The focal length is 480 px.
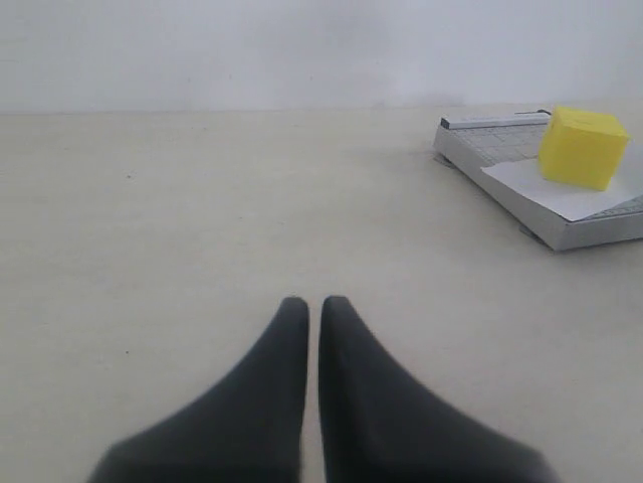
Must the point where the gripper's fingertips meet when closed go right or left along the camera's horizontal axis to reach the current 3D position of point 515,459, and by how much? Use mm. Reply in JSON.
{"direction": "right", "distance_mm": 22}

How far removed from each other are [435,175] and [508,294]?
7.79 inches

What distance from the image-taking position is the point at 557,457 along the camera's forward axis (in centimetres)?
29.4

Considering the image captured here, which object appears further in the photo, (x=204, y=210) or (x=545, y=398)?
(x=204, y=210)

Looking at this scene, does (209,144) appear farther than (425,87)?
No

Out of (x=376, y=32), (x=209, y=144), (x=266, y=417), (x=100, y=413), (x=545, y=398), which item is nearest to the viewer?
(x=266, y=417)

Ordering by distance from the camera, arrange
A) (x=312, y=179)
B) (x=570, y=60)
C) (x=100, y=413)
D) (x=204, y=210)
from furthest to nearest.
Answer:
(x=570, y=60) → (x=312, y=179) → (x=204, y=210) → (x=100, y=413)

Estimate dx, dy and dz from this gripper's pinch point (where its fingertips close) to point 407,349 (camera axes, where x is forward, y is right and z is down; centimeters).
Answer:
(22.9, 6.7, 6.5)

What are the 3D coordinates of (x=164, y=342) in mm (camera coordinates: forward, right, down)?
(335, -103, 84)

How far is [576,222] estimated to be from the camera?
17.59 inches

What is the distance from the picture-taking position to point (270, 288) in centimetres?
38.7

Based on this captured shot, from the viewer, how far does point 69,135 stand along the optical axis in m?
0.56

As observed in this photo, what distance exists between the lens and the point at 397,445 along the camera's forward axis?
0.187 ft

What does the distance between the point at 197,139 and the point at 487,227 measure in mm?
348

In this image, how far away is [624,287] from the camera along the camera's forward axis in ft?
1.43

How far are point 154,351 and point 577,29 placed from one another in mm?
781

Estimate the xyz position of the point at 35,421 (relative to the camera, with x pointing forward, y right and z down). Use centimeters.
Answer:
(28.1, -16.1, 11.6)

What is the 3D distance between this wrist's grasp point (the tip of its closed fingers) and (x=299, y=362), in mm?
35

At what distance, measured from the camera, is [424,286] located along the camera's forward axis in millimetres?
408

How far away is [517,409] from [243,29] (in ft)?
1.70

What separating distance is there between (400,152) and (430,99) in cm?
19.2

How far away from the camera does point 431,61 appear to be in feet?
2.36

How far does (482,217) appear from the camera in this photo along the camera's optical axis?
50.6 centimetres

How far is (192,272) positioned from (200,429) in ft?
1.13

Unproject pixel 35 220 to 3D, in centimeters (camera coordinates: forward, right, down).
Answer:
(43.1, -24.6, 0.1)

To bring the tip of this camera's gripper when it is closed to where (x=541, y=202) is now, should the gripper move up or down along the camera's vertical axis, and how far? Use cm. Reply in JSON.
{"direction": "up", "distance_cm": 4.5}

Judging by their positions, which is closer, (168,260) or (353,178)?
(168,260)
